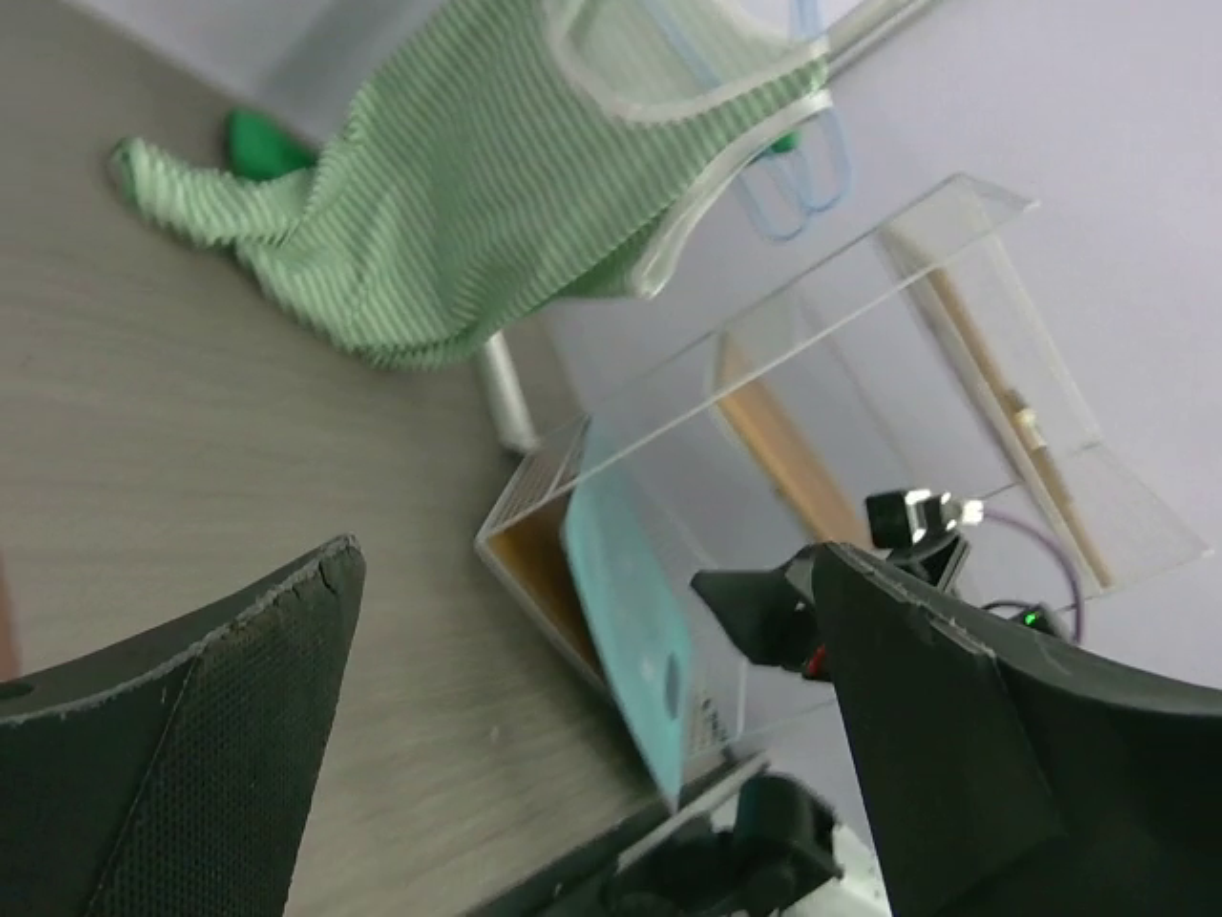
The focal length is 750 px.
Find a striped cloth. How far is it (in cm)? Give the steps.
Location: (531, 153)
Endpoints: (235, 253), (824, 57)
Apparent span = √((824 − 235)² + (253 − 57)²) = 621 px
True span ≈ 44.0 cm
Depth = focal length × true span ÷ apparent span = 750 × 44.0 ÷ 621 = 53.1 cm
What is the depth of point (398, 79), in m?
0.602
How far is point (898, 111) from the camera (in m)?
0.916
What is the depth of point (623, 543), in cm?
75.0
